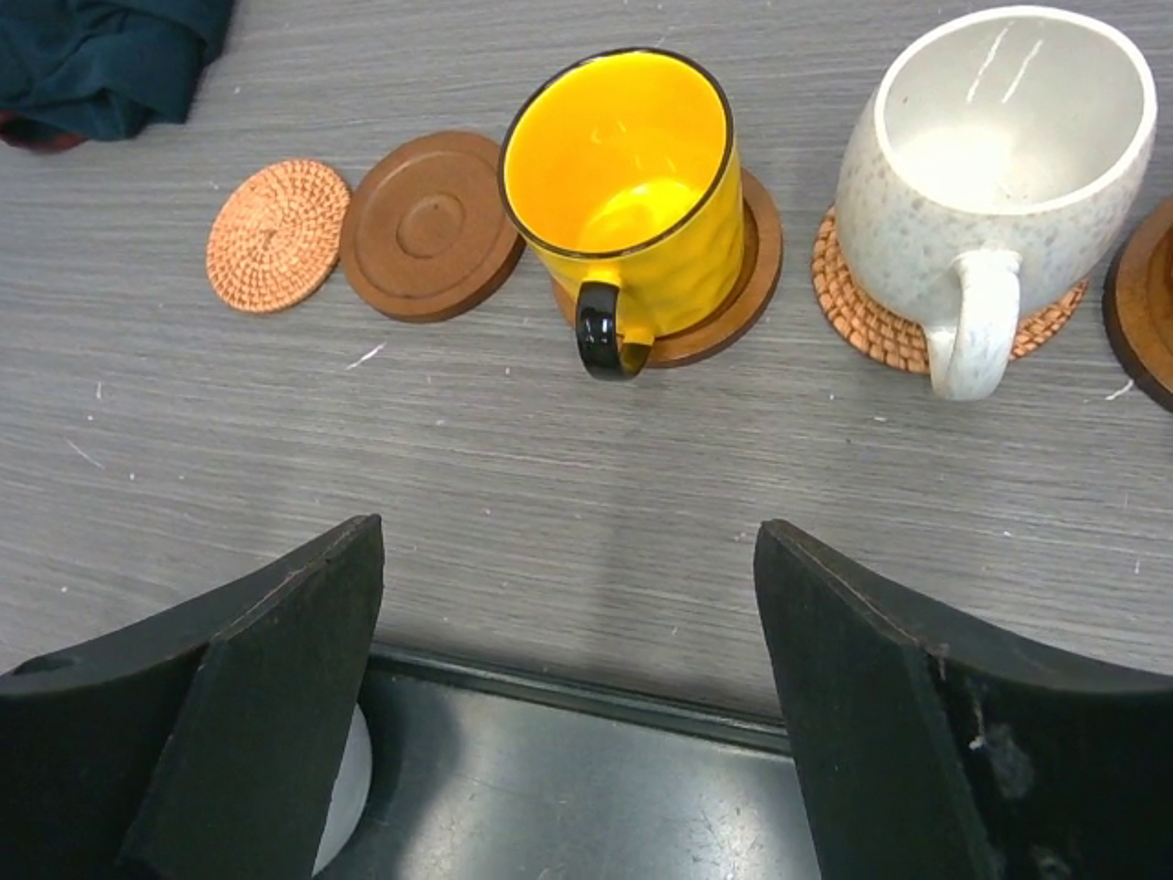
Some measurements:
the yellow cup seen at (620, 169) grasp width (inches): 3.0
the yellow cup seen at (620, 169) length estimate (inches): 4.4
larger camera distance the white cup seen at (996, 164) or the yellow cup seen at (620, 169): yellow cup
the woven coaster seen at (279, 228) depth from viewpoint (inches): 16.4
